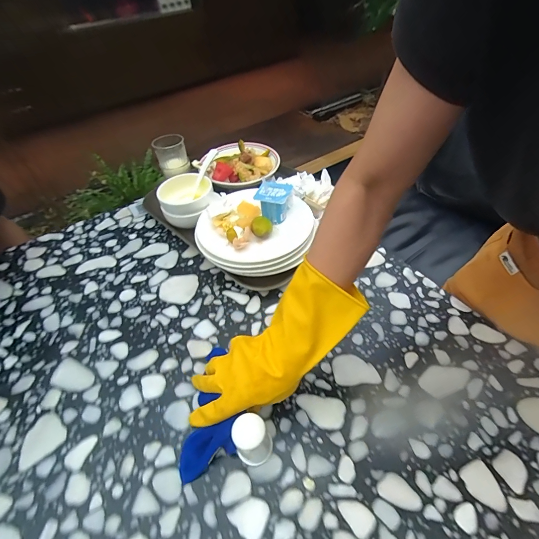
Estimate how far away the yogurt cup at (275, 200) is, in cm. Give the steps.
Opposite edges: (286, 183), (275, 224)
Actual size ≈ 8.3 cm
Size in the image = √((286 − 275)² + (224 − 183)²) = 42 px
Focal length ≈ 320 px
Depth = focal length × actual size / size in the image = 320 × 8.3 / 42 = 63.2 cm
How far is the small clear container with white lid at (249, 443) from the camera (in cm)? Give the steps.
Opposite edges: (251, 412), (251, 466)
Actual size ≈ 6.5 cm
Size in the image = 466 − 412 = 54 px
Depth = focal length × actual size / size in the image = 320 × 6.5 / 54 = 38.5 cm
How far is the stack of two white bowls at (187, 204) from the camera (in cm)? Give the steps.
Opposite edges: (156, 196), (219, 196)
Actual size ≈ 13.8 cm
Size in the image = 219 − 156 = 63 px
Depth = focal length × actual size / size in the image = 320 × 13.8 / 63 = 70.1 cm
